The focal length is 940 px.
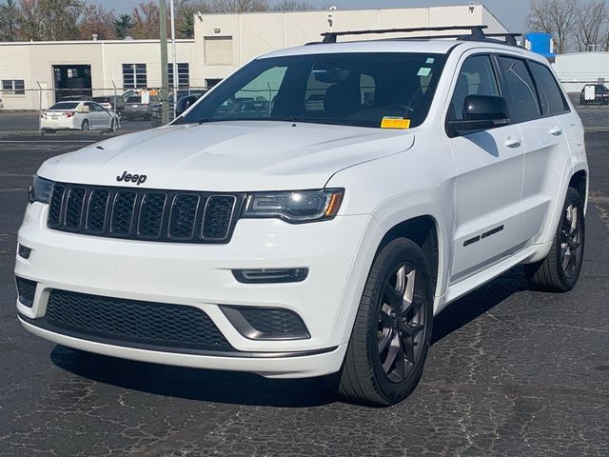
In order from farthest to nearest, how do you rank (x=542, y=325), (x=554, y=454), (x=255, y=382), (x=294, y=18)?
(x=294, y=18) > (x=542, y=325) > (x=255, y=382) > (x=554, y=454)

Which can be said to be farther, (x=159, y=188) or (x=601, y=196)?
(x=601, y=196)

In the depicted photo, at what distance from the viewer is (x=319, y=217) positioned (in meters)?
4.08

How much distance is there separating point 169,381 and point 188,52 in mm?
58316

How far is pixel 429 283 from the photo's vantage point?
190 inches

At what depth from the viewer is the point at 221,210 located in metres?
4.08

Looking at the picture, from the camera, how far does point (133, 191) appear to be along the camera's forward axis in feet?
13.9

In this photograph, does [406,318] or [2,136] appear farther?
[2,136]

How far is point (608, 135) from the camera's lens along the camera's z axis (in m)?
29.3

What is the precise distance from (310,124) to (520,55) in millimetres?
2189

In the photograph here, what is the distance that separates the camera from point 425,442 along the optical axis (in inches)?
165

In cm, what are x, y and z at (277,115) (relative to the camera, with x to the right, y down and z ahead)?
(-16, -68, 568)

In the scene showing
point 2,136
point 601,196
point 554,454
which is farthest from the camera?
point 2,136

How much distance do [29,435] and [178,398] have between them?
785mm

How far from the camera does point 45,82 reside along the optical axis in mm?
65250

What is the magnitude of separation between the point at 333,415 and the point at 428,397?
0.56m

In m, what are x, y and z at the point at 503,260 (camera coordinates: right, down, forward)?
(1.29, 0.21, 6.06)

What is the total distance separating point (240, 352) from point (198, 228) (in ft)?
1.87

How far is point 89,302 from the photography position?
4.31 metres

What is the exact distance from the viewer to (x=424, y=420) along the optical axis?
14.7 ft

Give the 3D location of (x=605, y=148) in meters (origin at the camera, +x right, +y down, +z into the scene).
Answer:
(7.56, -2.02, 23.52)

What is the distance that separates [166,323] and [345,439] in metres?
0.96

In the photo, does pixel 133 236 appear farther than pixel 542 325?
No
